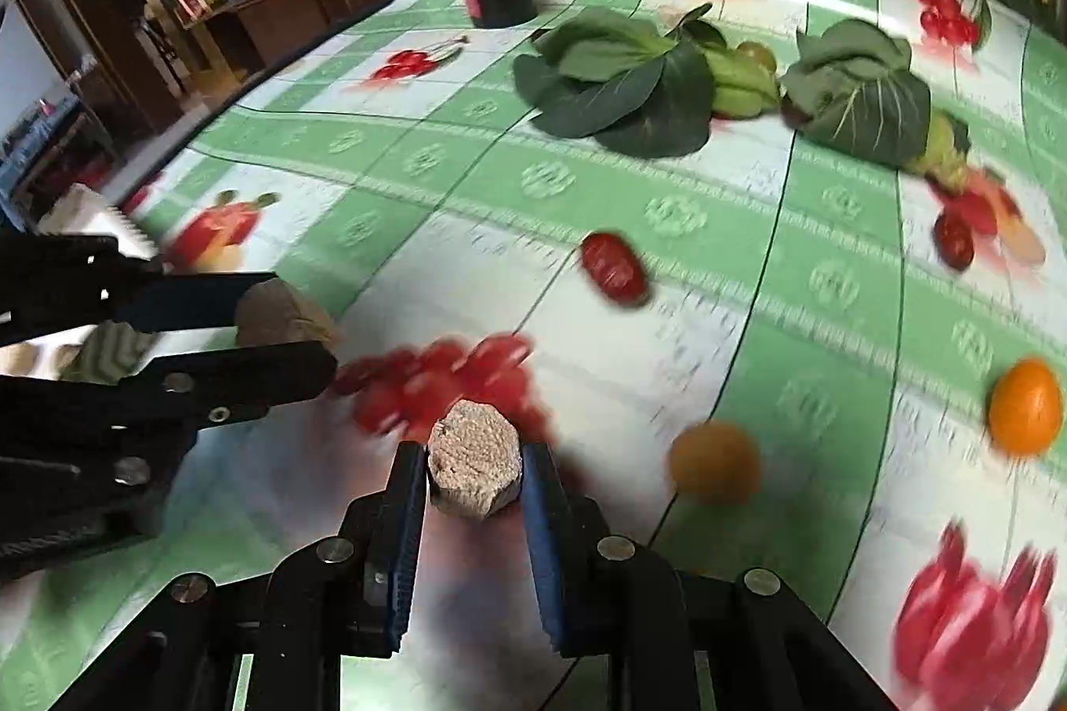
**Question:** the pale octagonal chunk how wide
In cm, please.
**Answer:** 2.3 cm

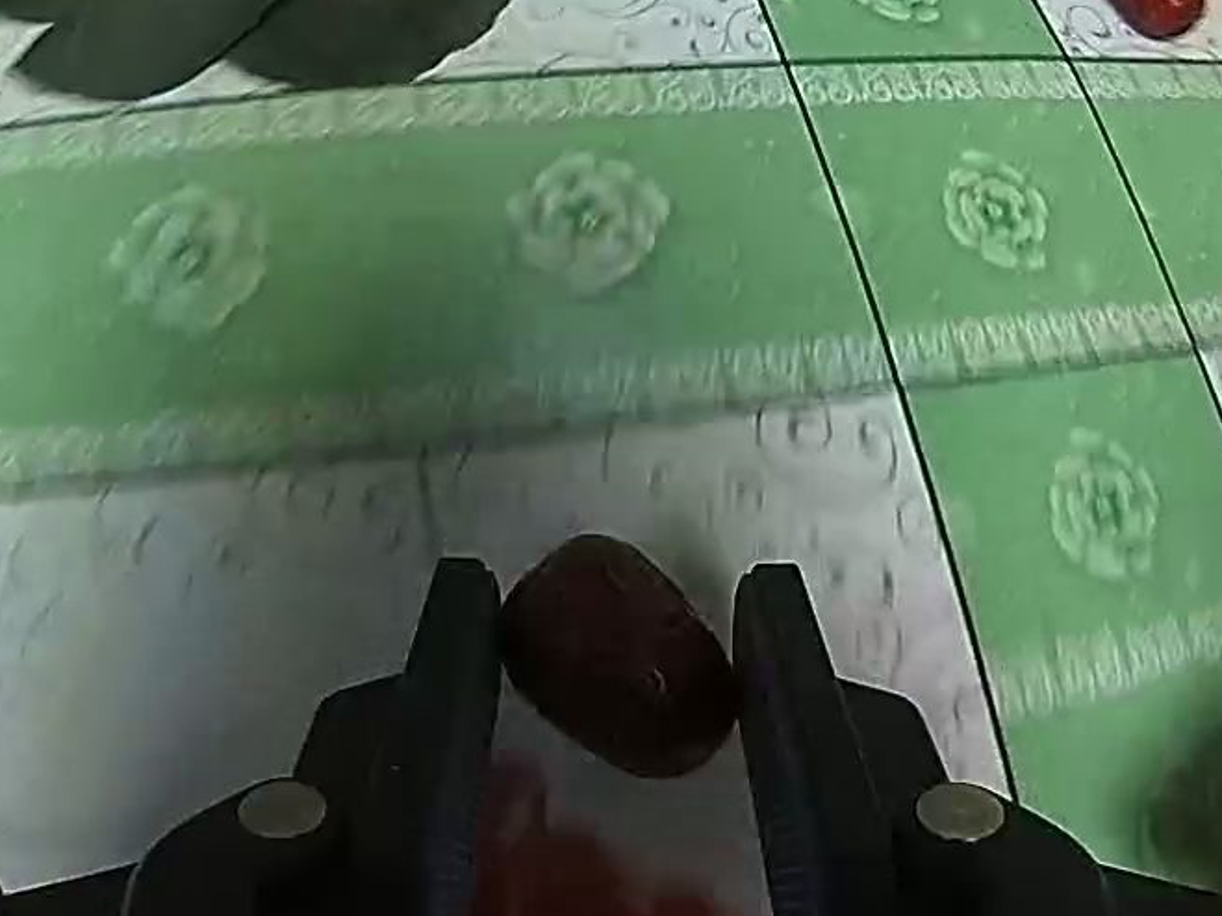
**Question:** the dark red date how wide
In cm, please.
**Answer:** 1.9 cm

